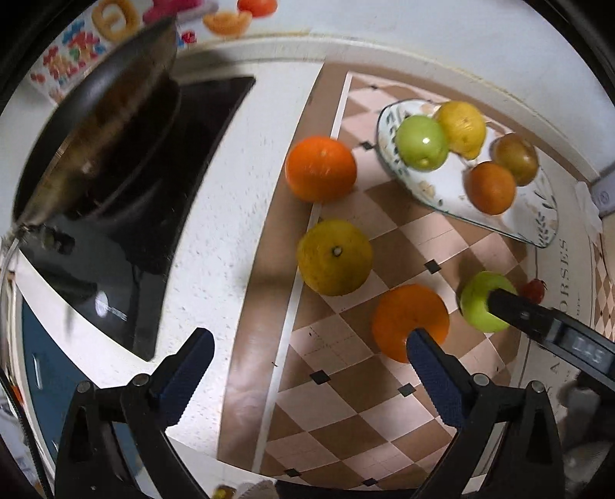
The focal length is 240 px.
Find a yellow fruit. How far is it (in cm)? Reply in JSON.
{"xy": [334, 253], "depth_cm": 14.8}
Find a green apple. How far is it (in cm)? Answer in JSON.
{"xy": [475, 295], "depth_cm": 15.9}
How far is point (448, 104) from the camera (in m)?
0.172
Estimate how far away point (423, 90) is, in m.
0.247
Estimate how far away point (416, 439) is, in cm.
16.6
